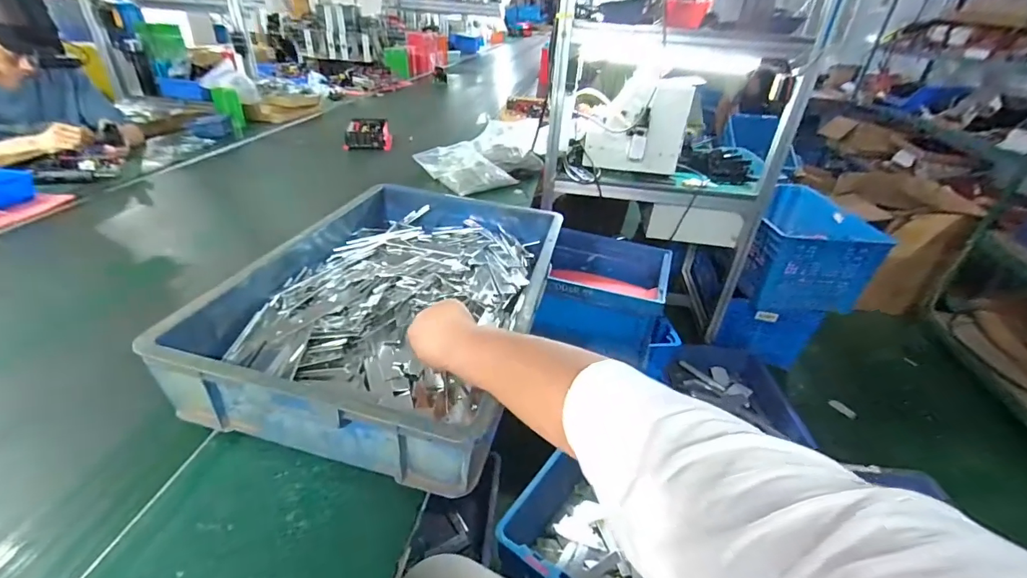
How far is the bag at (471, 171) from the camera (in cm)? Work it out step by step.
Opposite edges: (413, 155), (518, 182)
Physical size ≈ 35.1 cm
Size in pixels = √((518 − 413)² + (182 − 155)²) = 108 px
Focal length ≈ 440 px
Depth = focal length × physical size / size in pixels = 440 × 35.1 / 108 = 143.0 cm
